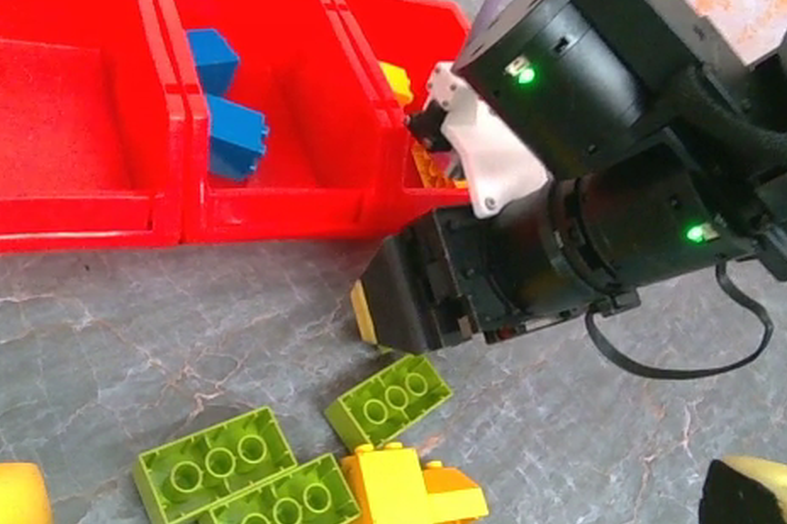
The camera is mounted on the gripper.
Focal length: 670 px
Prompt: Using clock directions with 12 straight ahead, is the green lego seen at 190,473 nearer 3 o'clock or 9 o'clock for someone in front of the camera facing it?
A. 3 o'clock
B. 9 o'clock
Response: A.

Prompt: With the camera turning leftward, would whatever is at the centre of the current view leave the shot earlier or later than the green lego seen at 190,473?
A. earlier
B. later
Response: A.

